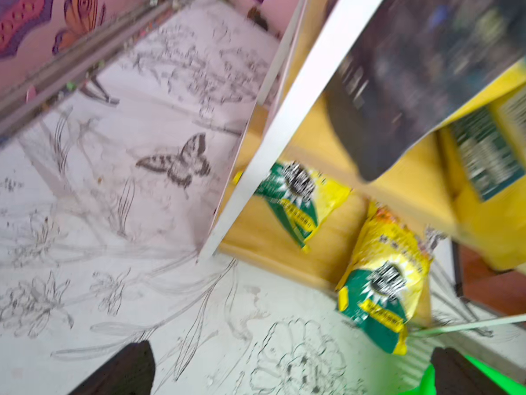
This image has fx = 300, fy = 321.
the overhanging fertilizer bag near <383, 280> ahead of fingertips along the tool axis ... 18.3 cm.
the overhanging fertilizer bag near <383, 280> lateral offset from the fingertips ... 9.8 cm right.
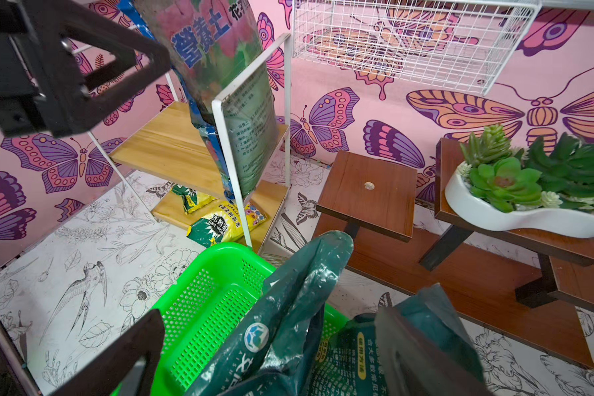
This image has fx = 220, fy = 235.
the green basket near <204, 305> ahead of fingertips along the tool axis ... 23.5 cm.
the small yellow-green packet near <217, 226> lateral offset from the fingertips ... 11.7 cm left.
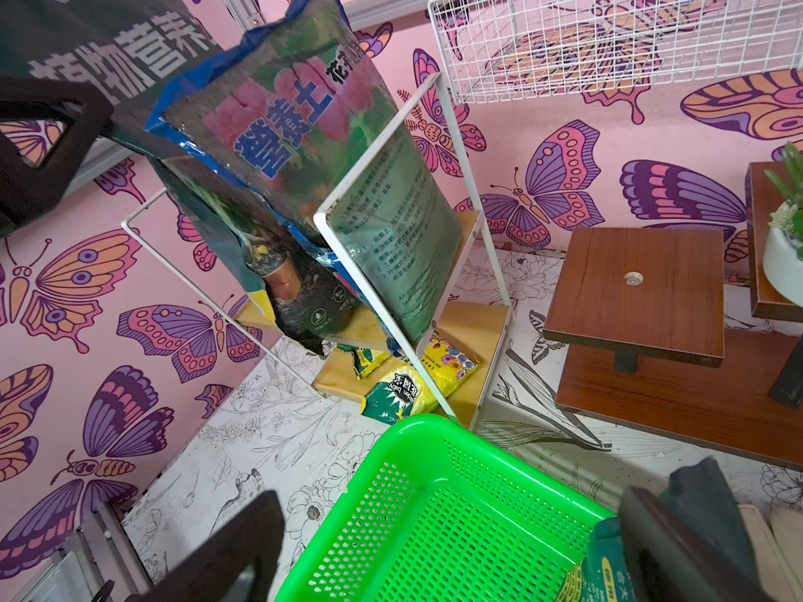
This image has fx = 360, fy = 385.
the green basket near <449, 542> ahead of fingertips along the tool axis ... 19.5 cm.
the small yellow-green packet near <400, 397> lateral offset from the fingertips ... 7.6 cm left.
